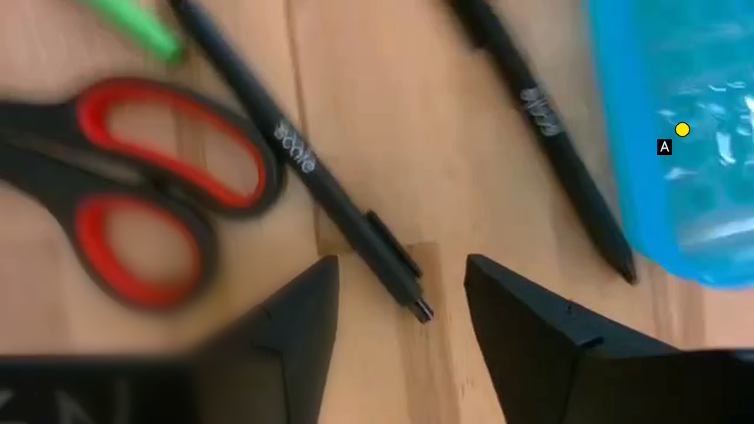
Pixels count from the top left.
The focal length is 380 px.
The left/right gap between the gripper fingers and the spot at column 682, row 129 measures 10.0 cm to the right.
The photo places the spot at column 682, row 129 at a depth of 13.6 cm.
